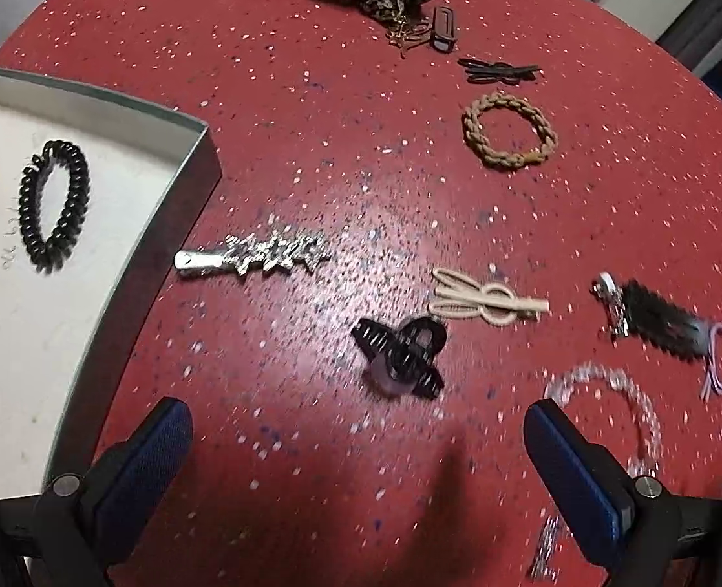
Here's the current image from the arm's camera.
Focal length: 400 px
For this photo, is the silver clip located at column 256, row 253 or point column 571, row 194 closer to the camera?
The closer one is the silver clip located at column 256, row 253.
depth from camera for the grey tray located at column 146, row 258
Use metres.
Depth: 0.129 metres.
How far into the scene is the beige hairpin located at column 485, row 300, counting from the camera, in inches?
I'd estimate 6.6 inches.
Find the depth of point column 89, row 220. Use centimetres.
Its depth is about 14.8 centimetres.
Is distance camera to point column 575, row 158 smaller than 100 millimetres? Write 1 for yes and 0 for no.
0
